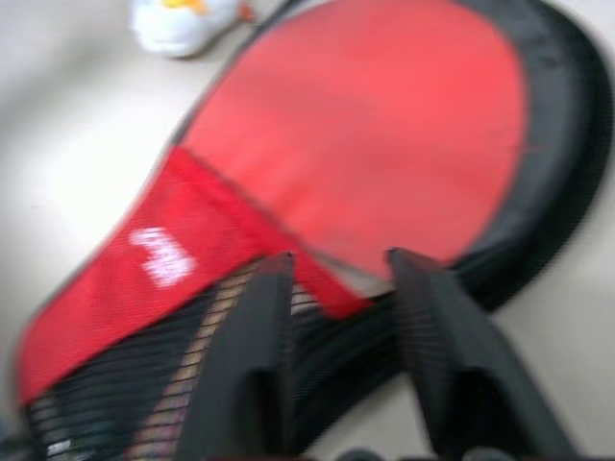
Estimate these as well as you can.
1. How much farther into the scene does the surface at [170, 28] lie than the surface at [455, 307], in mm? Roughly is fine.
157
2. Depth of the surface at [224, 35] from the viewer, in mm? Roughly is fine.
247
3. Find the difference in distance from the camera, the surface at [184, 154] versus the surface at [450, 343]. Use mm. Roughly is fine.
124
4. Please tell me whether the surface at [219, 36] or the surface at [455, 308] is farther from the camera.
surface at [219, 36]
